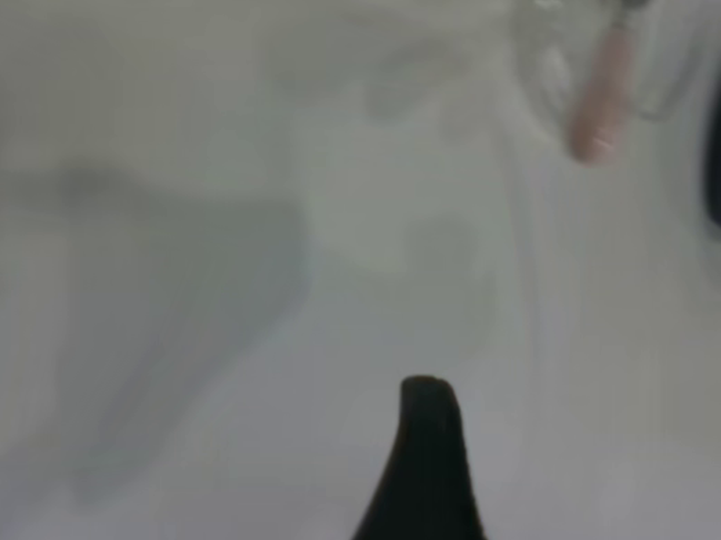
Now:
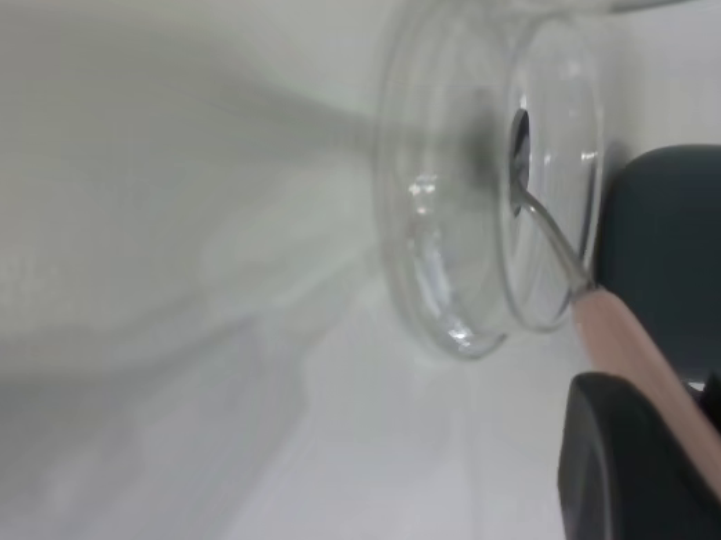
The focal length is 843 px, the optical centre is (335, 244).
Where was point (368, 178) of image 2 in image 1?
out of view
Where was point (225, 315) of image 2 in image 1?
[396, 12]
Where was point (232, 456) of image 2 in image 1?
[384, 117]
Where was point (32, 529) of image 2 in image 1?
[264, 85]
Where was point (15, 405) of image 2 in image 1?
out of view
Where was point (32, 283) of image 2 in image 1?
out of view
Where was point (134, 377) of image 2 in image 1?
[334, 22]
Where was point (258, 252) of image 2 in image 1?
out of view
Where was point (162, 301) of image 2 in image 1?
out of view
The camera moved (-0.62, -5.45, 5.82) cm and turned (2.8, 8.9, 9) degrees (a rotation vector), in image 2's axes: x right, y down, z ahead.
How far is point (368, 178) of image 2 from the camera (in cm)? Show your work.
Same point in image 1: out of view, so can't triangulate
Depth by eye ~ 17.4 cm
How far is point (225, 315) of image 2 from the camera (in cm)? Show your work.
Same point in image 1: (396, 12)
Lens distortion: small
Without the rotation = (396, 12) rotated by (-2.8, -8.9, -9) degrees = (232, 58)
Shift in y = 58 - 315 = -257 px
Pixels from centre = 58 - 244 = -186 px
Depth = (focal length * move down - pixels from centre * move ahead) / shift = (843 * (-5.45) - (-186) * 5.82) / (-257) = (-4594.35 - (-1082.52)) / (-257) = -3511.83 / (-257) = 13.7 cm
